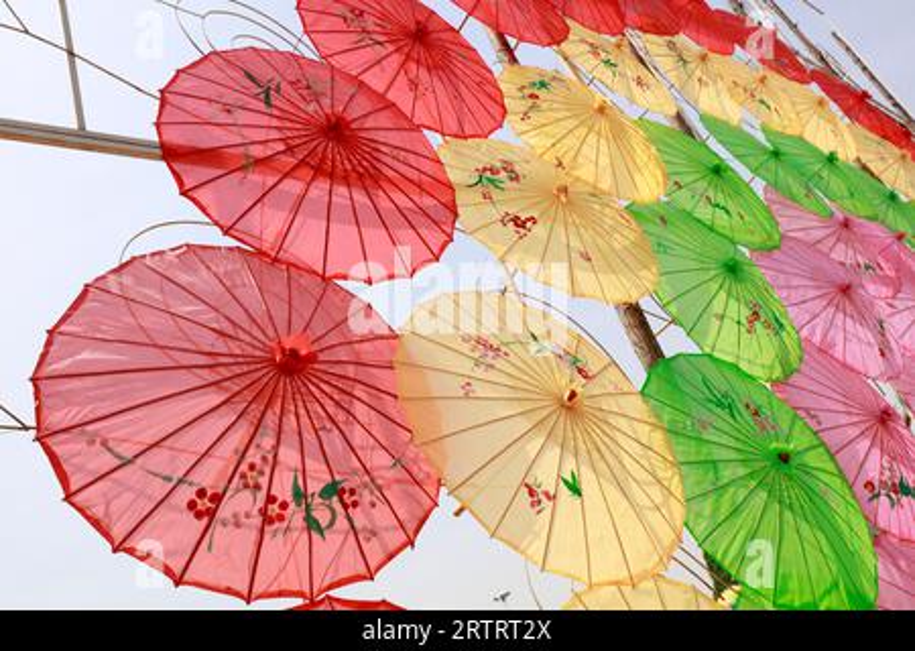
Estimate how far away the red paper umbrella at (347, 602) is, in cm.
196.4
